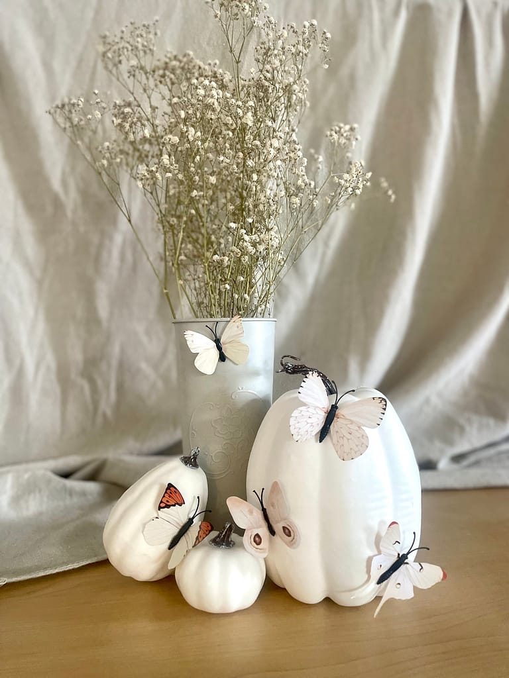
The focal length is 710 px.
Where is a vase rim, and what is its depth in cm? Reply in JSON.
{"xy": [224, 320], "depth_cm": 68.3}
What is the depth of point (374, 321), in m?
0.943
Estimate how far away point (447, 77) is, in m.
0.923
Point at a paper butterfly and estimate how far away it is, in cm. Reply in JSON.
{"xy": [401, 569], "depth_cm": 58.4}
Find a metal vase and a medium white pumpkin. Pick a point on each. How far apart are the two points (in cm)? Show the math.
Metal vase: pixel (225, 407), depth: about 69.6 cm
Medium white pumpkin: pixel (335, 502), depth: about 58.4 cm
Difference in the image plane: about 11.6 cm
Depth difference = 69.6 - 58.4 = 11.2 cm
Total distance = sqrt(difference in the image plane^2 + depth difference^2) = sqrt(11.6^2 + 11.2^2) = 16.1 cm
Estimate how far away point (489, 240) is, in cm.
95.8
